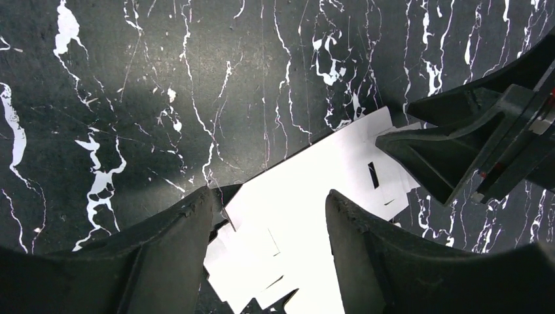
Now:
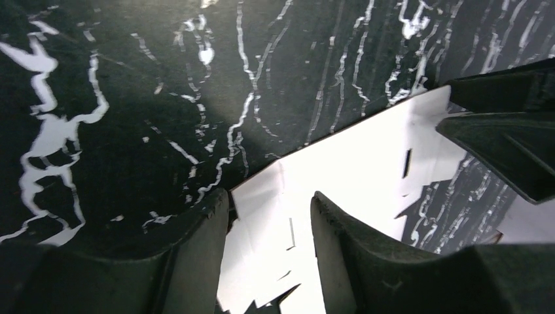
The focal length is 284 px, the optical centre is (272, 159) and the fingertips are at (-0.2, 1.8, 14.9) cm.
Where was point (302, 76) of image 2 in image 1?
[247, 126]
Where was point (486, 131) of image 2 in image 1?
[400, 145]
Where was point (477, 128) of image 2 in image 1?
[393, 142]
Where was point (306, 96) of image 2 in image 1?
[255, 138]
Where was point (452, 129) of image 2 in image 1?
[382, 144]
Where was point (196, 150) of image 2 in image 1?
[182, 183]
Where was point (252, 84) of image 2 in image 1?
[211, 137]
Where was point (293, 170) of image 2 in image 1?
[260, 190]
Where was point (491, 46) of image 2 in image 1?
[429, 71]
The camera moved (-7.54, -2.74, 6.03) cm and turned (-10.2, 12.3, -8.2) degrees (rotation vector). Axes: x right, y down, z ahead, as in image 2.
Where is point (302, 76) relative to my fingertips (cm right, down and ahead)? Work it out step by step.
In image 1: (247, 126)
Lens distortion: small
Corrected for the turn = (247, 126) rotated by (10.2, -12.3, 8.2) degrees = (190, 62)
Shift in x = 190 − 302 = -112 px
Pixels from centre = 190 − 272 = -82 px
Depth = (focal length × move right − pixels from centre × move ahead) ÷ shift = (284 × (-7.54) − (-82) × 6.03) ÷ (-112) = (-2141.36 − (-494.46)) ÷ (-112) = -1646.9 ÷ (-112) = 14.7 cm
Right of the camera = (x − centre x) × depth ÷ focal length = (302 − 272) × 14.7 ÷ 284 = 1.6 cm
Down from the camera = (y − centre y) × depth ÷ focal length = (76 − 159) × 14.7 ÷ 284 = -4.3 cm
From the fingertips = (right, down, depth) − fingertips = (1.6, -4.3, 14.7) − (-0.2, 1.8, 14.9) = (1.8, -6.1, -0.2) cm
Between the fingers? no
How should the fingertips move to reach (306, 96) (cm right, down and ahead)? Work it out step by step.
In image 1: (255, 138)
Lens distortion: small
Corrected for the turn = (255, 138) rotated by (10.2, -12.3, 8.2) degrees = (198, 77)
Shift in x = 198 − 306 = -108 px
Pixels from centre = 198 − 272 = -74 px
Depth = (focal length × move right − pixels from centre × move ahead) ÷ shift = (284 × (-7.54) − (-74) × 6.03) ÷ (-108) = (-2141.36 − (-446.22)) ÷ (-108) = -1695.14 ÷ (-108) = 15.7 cm
Right of the camera = (x − centre x) × depth ÷ focal length = (306 − 272) × 15.7 ÷ 284 = 1.9 cm
Down from the camera = (y − centre y) × depth ÷ focal length = (96 − 159) × 15.7 ÷ 284 = -3.5 cm
From the fingertips = (right, down, depth) − fingertips = (1.9, -3.5, 15.7) − (-0.2, 1.8, 14.9) = (2.1, -5.3, 0.8) cm
Between the fingers? no
